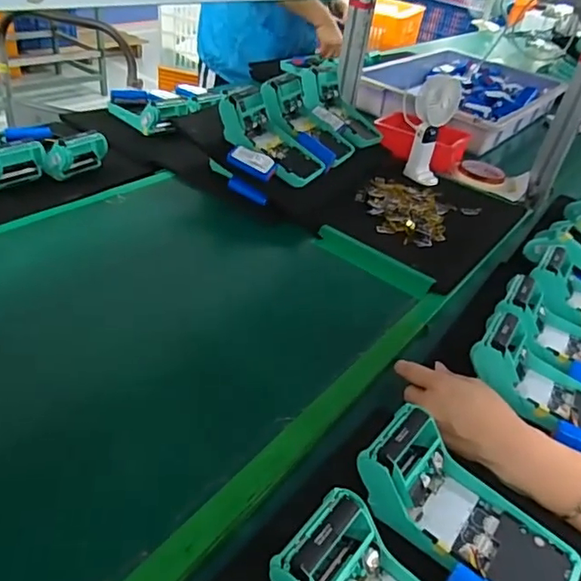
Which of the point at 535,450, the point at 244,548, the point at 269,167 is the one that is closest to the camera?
the point at 244,548

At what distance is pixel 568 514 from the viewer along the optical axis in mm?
423

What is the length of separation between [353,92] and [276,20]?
0.440 m

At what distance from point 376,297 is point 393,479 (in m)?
0.321

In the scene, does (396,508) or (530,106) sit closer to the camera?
(396,508)

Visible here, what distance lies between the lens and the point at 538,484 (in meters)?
0.439

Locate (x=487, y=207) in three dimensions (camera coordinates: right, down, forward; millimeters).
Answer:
(340, -144, 902)

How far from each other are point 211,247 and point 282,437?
332 millimetres

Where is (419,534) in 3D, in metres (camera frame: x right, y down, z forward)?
(0.096, 0.182, 0.391)

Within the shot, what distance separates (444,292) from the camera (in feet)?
2.185

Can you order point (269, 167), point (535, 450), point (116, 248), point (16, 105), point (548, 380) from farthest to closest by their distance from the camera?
point (16, 105) → point (269, 167) → point (116, 248) → point (548, 380) → point (535, 450)

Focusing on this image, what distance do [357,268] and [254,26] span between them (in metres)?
1.007

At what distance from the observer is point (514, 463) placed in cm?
44.8

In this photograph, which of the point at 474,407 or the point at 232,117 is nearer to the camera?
the point at 474,407

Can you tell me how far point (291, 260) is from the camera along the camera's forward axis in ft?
2.349

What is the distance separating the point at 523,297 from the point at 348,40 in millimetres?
731

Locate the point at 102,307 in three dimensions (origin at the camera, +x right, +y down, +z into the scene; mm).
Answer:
(-200, 18, 560)

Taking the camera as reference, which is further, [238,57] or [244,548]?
[238,57]

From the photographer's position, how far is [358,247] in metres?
0.720

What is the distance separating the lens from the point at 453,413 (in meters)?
0.468

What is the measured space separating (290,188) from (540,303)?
37.3 centimetres

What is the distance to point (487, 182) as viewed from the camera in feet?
3.282

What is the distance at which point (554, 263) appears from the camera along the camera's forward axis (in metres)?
0.668
